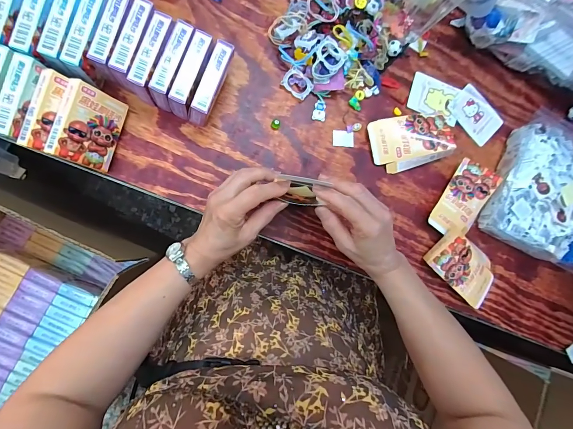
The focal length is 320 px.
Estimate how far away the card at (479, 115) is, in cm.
52.8
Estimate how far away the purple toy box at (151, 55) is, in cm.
40.8
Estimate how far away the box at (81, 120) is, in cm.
39.2
